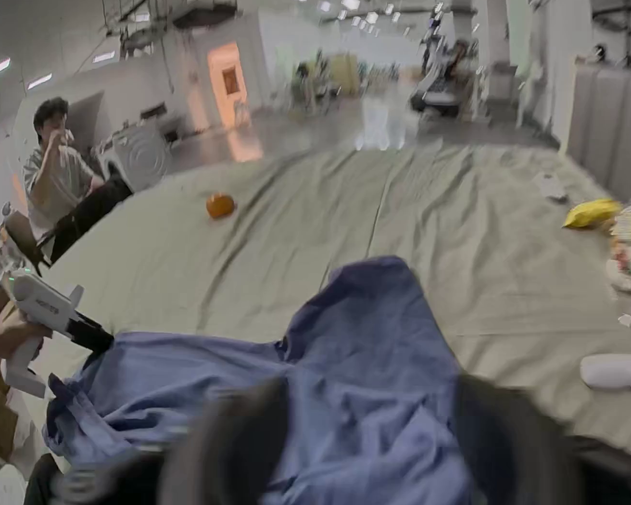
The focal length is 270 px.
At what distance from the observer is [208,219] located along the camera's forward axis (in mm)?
639

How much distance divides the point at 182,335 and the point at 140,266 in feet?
1.032

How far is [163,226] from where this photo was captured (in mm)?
700

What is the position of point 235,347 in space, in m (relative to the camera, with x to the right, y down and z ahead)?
(-0.105, 0.118, 0.331)

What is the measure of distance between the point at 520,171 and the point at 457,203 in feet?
0.727

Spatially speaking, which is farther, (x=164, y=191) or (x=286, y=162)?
(x=164, y=191)

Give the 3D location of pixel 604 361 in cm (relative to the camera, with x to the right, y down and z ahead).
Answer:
(29.4, 11.6, 15.3)

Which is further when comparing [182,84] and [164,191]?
[182,84]

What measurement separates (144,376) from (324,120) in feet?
11.327

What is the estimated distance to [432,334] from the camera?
261 mm

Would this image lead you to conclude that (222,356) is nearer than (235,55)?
Yes

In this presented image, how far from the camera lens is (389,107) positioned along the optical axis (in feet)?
10.416

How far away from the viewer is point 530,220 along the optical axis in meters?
0.355

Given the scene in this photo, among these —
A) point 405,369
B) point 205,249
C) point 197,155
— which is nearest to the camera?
point 405,369

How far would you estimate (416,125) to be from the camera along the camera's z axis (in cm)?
235.4

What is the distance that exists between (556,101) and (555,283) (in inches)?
126.35

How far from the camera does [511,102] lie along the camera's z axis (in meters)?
2.746

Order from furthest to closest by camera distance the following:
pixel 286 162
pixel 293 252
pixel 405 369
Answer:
pixel 286 162 > pixel 293 252 > pixel 405 369

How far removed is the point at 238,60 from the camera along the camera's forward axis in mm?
5697

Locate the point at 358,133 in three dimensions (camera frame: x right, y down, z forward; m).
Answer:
(0.379, -1.171, 2.499)

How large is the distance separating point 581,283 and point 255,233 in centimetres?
55.2

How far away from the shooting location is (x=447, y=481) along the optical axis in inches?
5.69

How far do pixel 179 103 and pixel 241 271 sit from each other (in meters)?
7.996
